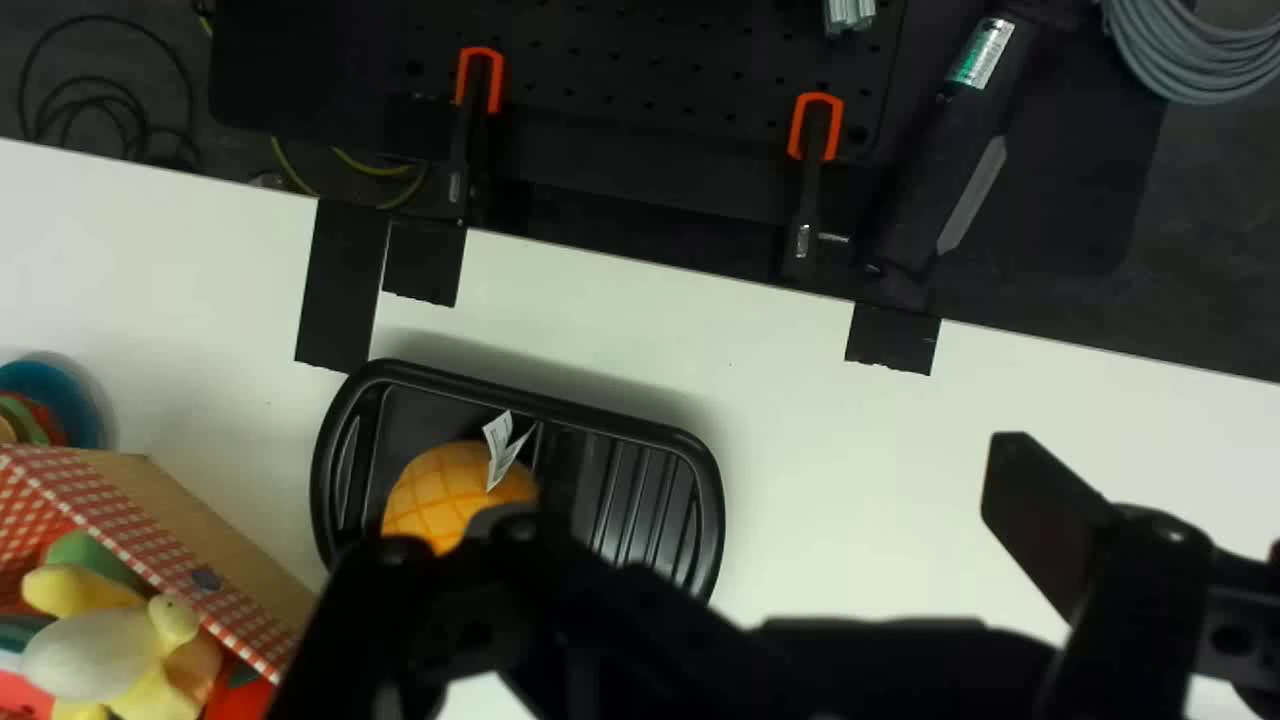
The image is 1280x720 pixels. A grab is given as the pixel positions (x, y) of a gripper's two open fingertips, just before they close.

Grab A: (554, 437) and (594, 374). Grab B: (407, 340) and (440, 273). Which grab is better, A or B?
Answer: A

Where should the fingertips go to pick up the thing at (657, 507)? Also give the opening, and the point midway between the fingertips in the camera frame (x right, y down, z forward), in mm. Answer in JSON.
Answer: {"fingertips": [[519, 419], [520, 364]], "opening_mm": 35, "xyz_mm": [-77, 19, 460]}

